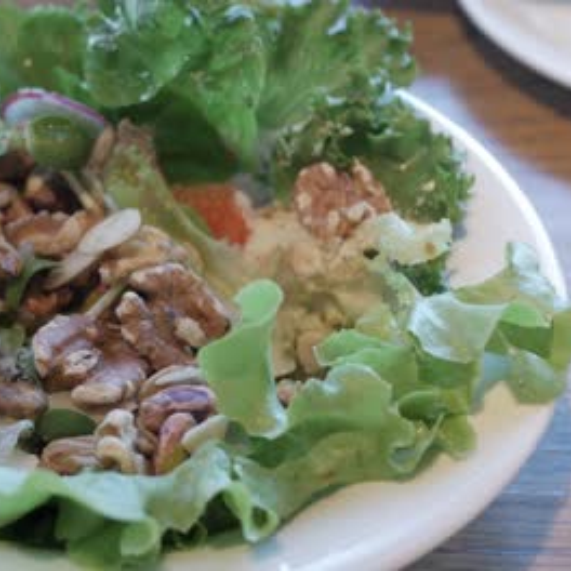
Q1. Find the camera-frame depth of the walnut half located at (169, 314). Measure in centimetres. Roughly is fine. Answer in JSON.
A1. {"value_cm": 46}

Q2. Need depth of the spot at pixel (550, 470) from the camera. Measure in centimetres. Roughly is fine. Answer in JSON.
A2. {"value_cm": 46}

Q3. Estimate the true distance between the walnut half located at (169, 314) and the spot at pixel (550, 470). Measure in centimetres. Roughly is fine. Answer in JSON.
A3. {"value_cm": 11}

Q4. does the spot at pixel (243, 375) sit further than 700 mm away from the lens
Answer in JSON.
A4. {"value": false}

